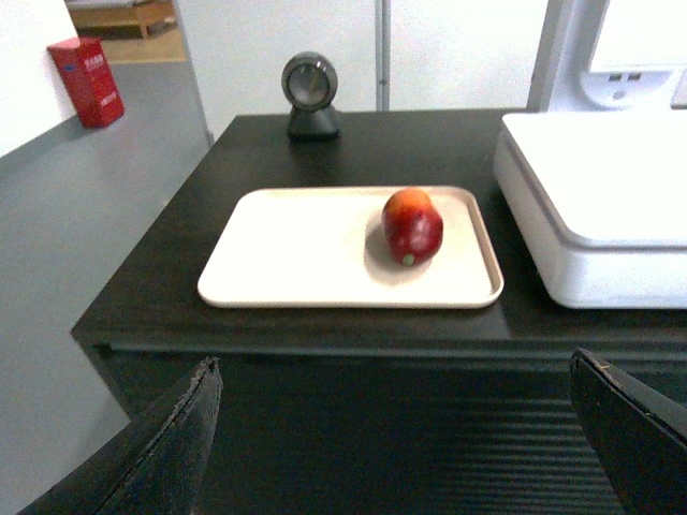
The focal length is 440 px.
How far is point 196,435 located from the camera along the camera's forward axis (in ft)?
0.245

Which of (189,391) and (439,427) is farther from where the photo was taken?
(439,427)

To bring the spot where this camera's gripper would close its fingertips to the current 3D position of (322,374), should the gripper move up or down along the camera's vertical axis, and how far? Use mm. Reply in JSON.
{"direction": "down", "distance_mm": 81}

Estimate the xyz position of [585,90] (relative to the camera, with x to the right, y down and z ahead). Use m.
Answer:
(0.322, -0.244, 0.596)

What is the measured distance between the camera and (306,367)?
40.1cm

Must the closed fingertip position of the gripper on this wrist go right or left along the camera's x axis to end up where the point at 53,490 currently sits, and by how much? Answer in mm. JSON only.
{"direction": "left", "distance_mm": 54}

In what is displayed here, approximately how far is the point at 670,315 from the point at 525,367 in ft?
0.447

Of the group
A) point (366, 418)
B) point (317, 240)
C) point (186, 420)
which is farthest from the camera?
point (317, 240)

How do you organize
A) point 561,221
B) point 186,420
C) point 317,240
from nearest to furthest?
point 186,420, point 561,221, point 317,240

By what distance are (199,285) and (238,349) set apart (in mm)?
82

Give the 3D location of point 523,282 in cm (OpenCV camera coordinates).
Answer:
(16.8, 1.7, 42.7)

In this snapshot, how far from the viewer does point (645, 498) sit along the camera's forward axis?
0.248 feet

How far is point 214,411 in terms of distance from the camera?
0.096 m

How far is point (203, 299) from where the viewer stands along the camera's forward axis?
434 mm

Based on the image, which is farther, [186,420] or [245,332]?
[245,332]

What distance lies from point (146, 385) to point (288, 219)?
0.816ft

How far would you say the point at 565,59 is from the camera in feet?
1.915

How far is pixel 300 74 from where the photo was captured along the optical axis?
2.291 feet

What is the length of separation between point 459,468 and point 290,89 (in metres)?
0.615

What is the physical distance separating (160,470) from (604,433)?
0.079 meters

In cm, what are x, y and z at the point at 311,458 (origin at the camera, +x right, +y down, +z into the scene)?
(-4.8, 21.8, 48.0)

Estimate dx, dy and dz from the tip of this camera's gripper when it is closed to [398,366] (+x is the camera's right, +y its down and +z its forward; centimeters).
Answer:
(3.1, 7.0, 29.1)

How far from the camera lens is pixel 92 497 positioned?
0.063 meters

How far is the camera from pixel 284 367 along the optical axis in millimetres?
403

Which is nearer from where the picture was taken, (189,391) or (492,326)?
(189,391)

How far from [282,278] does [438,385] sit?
190 mm

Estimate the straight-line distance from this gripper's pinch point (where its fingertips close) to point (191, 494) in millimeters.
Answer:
49
